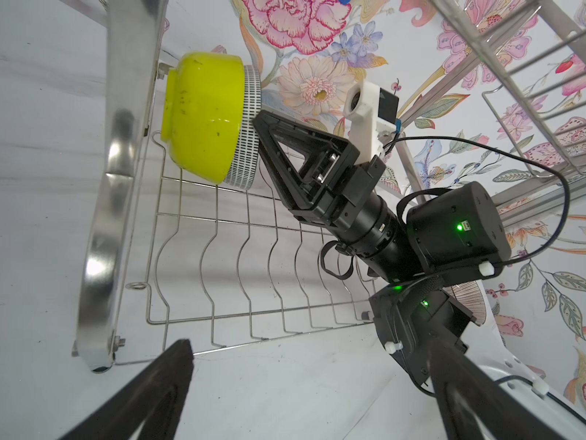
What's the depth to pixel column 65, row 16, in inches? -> That's 12.7 inches.
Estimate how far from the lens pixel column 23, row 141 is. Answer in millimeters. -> Looks like 246 millimeters.
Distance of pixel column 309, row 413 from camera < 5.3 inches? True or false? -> false
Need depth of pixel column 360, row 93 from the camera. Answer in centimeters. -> Maybe 23.5 centimeters.
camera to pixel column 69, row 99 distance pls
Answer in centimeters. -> Close to 28.1 centimeters.
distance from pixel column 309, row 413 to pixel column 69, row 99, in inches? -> Close to 16.1 inches.
